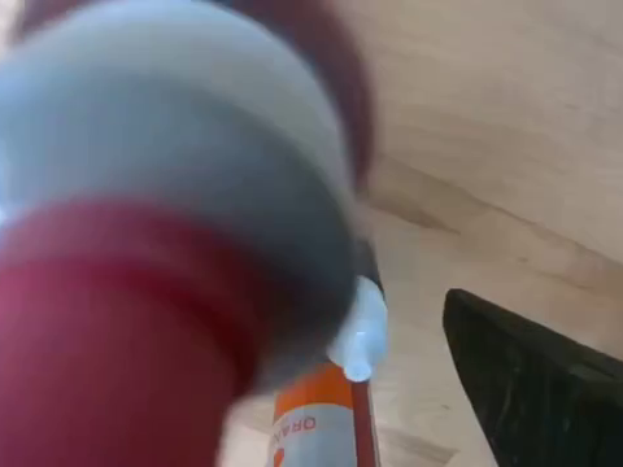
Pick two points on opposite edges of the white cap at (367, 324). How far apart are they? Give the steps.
Real size ≈ 2.1 cm
Edge pixels: (346, 377), (381, 293)
Apparent size = √((381 - 346)² + (377 - 293)²) = 91 px
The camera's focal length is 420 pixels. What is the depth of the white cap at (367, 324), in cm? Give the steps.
Depth = focal length · real size / apparent size = 420 · 2.1 / 91 = 9.7 cm
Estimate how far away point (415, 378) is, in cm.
15.4
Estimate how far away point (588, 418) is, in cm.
6.0
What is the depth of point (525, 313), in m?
0.140
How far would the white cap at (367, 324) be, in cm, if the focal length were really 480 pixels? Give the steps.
Depth = focal length · real size / apparent size = 480 · 2.1 / 91 = 11.1 cm
